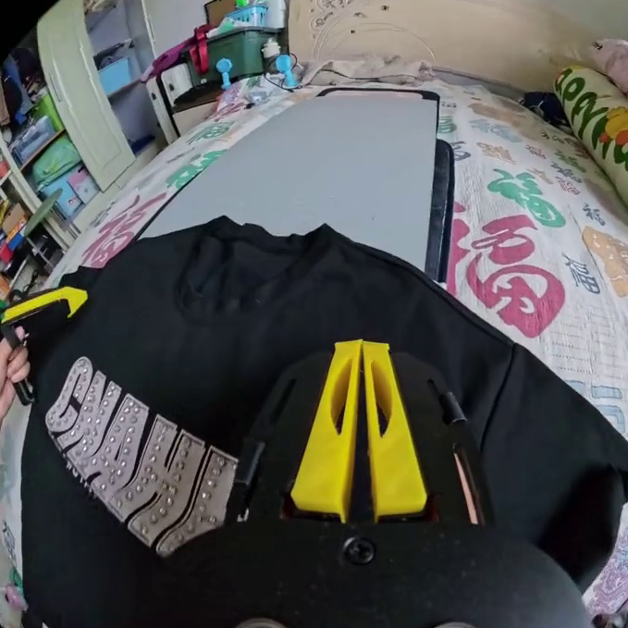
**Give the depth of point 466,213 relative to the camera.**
61 centimeters

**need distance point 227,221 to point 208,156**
76 centimeters

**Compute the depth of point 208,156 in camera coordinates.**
113 centimeters

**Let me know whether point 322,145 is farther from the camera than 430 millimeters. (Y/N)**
Y

